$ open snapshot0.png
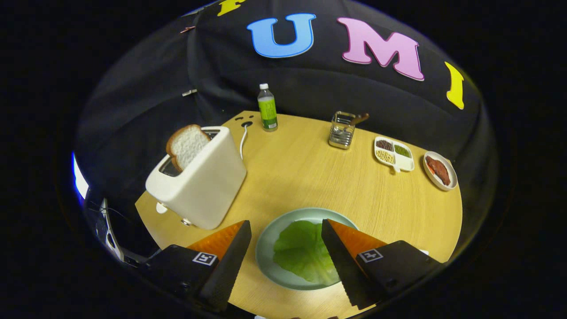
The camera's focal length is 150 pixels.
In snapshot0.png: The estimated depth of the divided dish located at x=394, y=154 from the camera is 387 mm.
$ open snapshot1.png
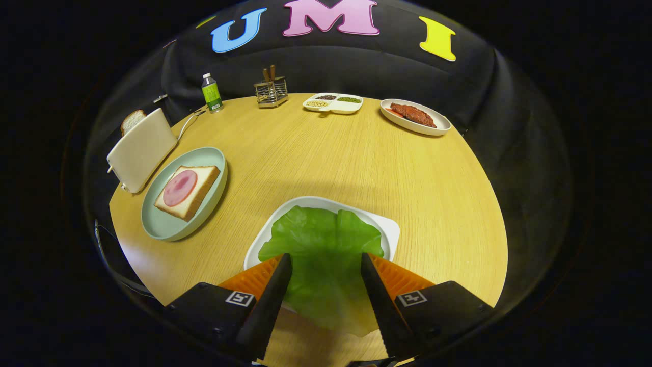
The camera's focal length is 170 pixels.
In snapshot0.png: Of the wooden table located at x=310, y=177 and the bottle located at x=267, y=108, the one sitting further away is the bottle.
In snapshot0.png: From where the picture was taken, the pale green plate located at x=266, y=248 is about 225 mm away.
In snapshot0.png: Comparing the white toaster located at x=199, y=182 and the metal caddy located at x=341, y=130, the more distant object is the metal caddy.
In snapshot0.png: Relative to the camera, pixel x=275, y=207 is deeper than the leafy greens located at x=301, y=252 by 102 mm.
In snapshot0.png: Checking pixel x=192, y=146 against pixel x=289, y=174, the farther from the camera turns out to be pixel x=289, y=174.
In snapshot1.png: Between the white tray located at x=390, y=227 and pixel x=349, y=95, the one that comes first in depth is the white tray located at x=390, y=227.
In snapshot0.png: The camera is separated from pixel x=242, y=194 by 345 mm.
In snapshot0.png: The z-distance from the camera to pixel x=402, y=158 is 375 mm.
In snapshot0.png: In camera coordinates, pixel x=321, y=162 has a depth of 418 mm.
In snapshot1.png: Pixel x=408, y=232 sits 191 mm from the camera.
